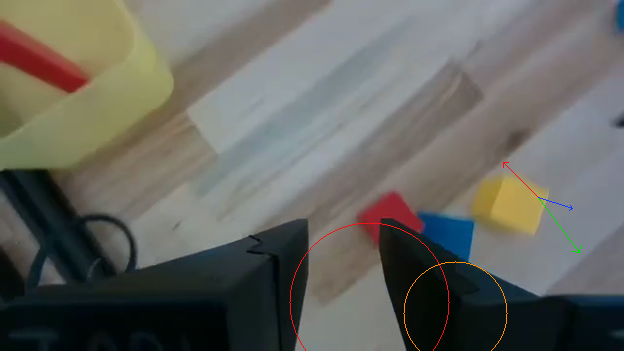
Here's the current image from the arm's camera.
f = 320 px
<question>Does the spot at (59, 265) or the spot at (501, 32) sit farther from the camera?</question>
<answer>spot at (501, 32)</answer>
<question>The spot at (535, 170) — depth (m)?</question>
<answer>0.232</answer>
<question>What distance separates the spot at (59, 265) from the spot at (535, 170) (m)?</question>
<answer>0.336</answer>
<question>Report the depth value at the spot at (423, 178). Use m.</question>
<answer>0.230</answer>
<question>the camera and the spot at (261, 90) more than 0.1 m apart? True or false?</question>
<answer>true</answer>
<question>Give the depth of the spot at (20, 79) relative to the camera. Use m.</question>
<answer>0.232</answer>
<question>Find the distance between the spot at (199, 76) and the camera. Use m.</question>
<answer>0.236</answer>
